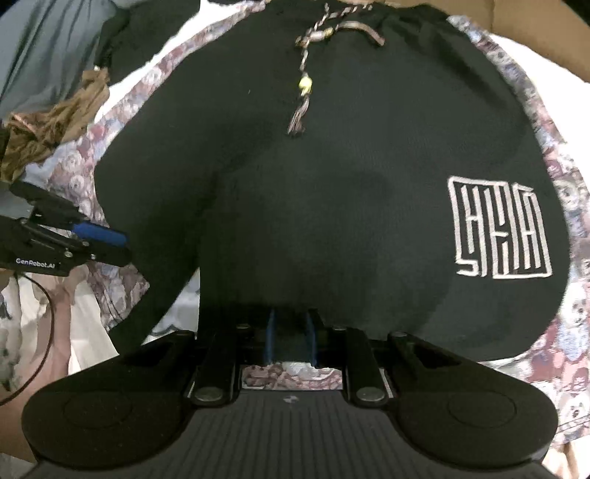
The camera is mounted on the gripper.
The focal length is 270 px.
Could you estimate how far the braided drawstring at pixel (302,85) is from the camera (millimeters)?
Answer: 237
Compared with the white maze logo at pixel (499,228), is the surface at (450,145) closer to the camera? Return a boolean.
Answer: False
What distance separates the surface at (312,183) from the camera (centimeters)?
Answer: 20.0
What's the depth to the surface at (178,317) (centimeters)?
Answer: 20.1
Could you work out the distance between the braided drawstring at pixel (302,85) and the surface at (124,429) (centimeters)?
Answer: 28.6
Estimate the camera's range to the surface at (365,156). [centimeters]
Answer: 19.9
